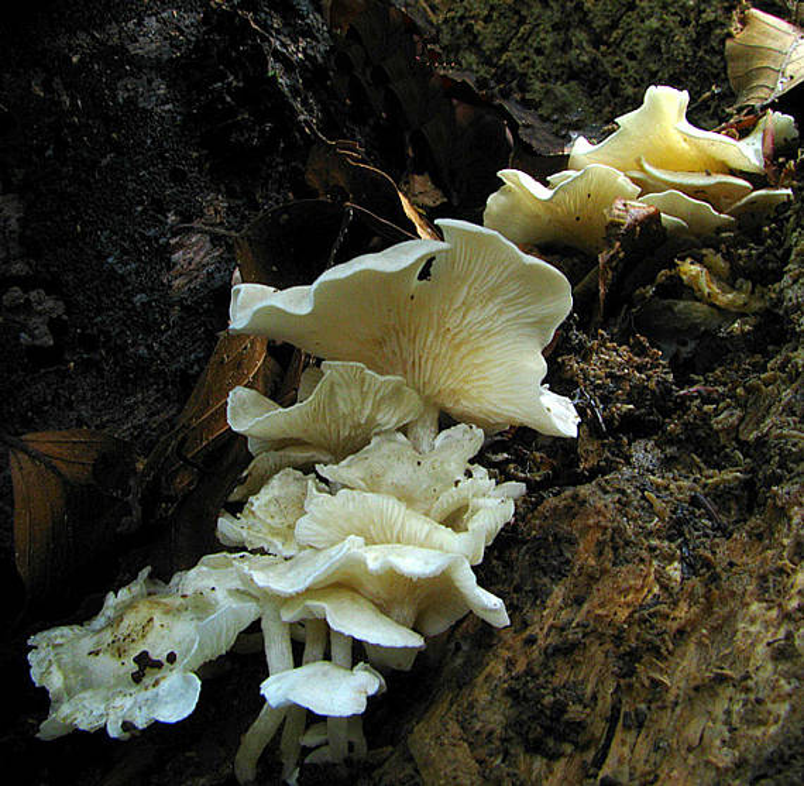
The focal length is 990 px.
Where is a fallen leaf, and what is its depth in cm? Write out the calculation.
Location: (69, 511)
Endpoints: (55, 611), (81, 429)
Span in pixels = sqrt((81 - 55)**2 + (611 - 429)**2) = 184 px
Physical span ~ 4.4 cm
Distance = focal length * physical span / span in pixels = 990 * 4.4 / 184 = 23.7 cm
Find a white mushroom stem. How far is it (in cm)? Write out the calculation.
Location: (267, 713)
Endpoints: (248, 782), (278, 608)
Span in pixels = sqrt((278 - 248)**2 + (782 - 608)**2) = 177 px
Physical span ~ 3.7 cm
Distance = focal length * physical span / span in pixels = 990 * 3.7 / 177 = 20.7 cm
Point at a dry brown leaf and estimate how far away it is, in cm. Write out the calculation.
Location: (202, 455)
Endpoints: (157, 570), (247, 336)
Span in pixels = sqrt((247 - 157)**2 + (570 - 336)**2) = 251 px
Physical span ~ 6.2 cm
Distance = focal length * physical span / span in pixels = 990 * 6.2 / 251 = 24.5 cm
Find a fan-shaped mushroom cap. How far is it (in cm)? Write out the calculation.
Location: (435, 322)
Endpoints: (234, 288), (547, 342)
Span in pixels = sqrt((547 - 234)**2 + (342 - 288)**2) = 318 px
Physical span ~ 7.1 cm
Distance = focal length * physical span / span in pixels = 990 * 7.1 / 318 = 22.1 cm
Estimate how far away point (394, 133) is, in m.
0.309
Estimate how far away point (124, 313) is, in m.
0.253
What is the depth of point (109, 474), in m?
0.238
